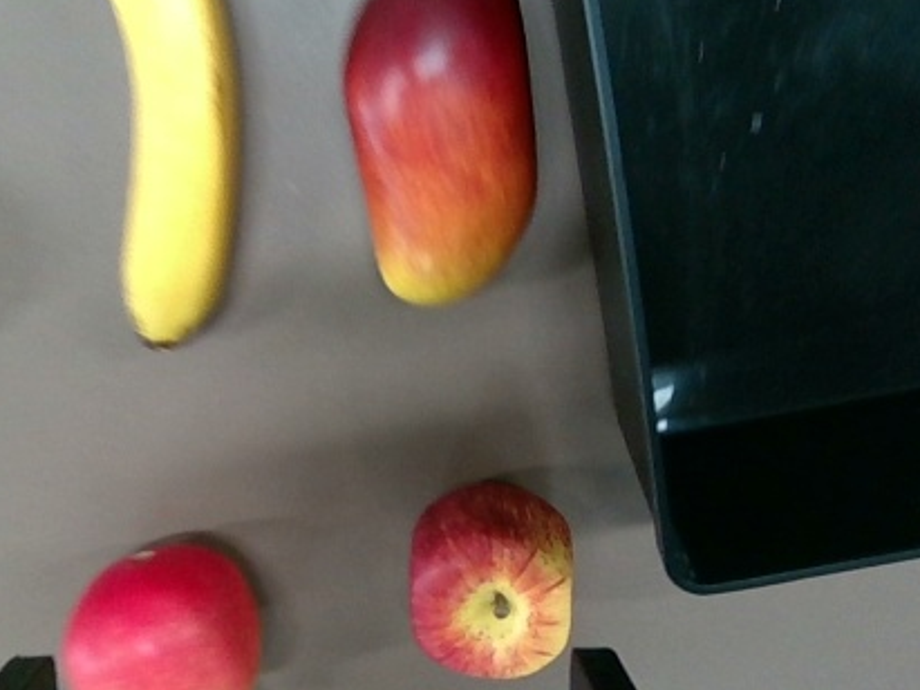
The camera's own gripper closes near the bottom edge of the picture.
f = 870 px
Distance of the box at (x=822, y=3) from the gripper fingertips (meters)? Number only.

0.29

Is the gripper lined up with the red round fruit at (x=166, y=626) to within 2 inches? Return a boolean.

False

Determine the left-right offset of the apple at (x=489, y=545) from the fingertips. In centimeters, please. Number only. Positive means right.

5

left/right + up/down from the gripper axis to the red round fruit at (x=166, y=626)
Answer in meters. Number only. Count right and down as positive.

[-0.07, 0.06]

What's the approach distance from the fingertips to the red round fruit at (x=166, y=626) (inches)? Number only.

6

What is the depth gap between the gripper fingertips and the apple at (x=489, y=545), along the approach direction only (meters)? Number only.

0.15

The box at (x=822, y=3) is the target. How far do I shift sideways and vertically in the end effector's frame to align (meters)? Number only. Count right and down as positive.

[0.17, -0.17]

